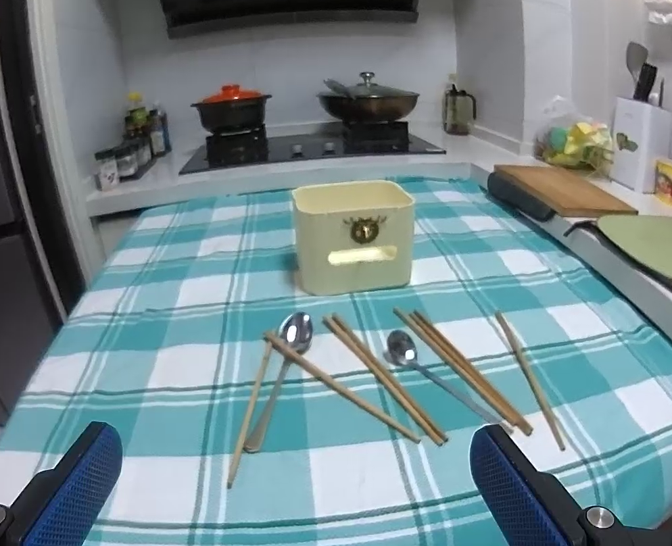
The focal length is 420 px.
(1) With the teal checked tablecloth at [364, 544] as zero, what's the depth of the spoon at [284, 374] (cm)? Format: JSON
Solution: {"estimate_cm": 17.6}
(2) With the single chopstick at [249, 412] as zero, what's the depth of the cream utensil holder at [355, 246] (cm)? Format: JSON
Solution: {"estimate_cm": 17.3}
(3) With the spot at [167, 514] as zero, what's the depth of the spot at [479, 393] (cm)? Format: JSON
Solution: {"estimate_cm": 12.4}
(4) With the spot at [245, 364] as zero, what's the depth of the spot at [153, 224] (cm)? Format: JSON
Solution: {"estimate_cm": 42.4}
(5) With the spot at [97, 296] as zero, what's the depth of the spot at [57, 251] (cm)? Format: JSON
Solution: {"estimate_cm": 31.2}
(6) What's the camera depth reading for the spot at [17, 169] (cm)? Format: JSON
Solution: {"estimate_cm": 78.1}
